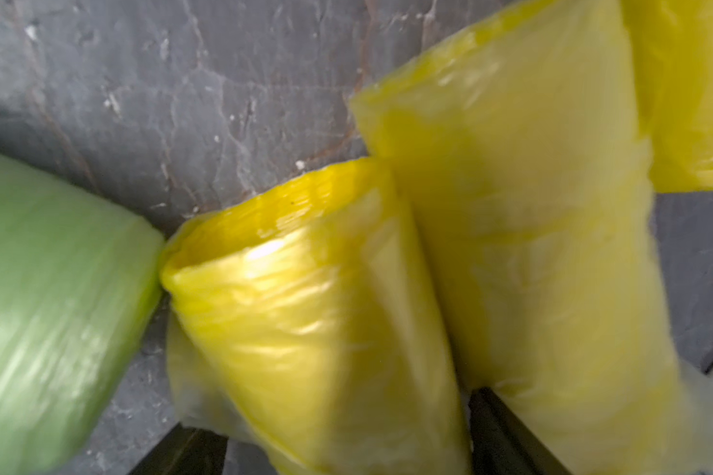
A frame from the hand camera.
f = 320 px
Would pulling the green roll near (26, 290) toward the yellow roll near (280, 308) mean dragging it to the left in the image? No.
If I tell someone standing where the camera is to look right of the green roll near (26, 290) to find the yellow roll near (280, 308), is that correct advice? Yes.
